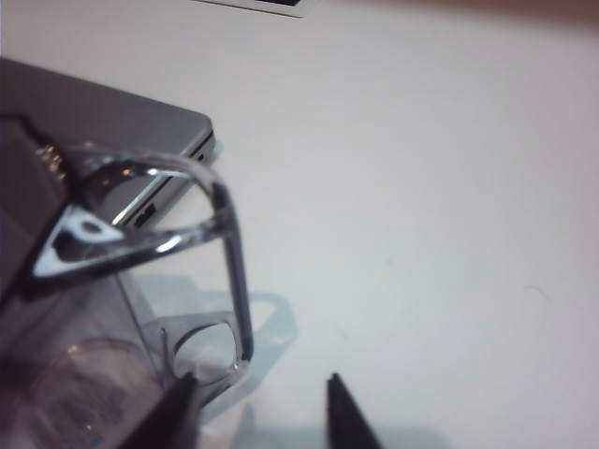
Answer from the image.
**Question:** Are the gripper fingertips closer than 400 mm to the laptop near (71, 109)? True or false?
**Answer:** true

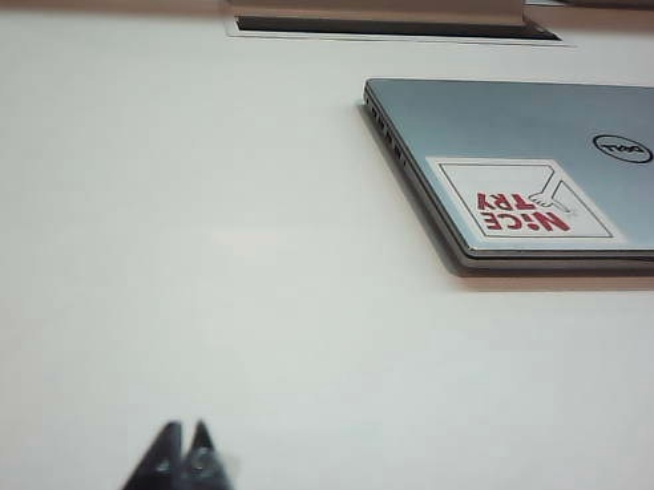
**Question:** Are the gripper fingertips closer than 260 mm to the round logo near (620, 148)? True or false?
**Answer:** false

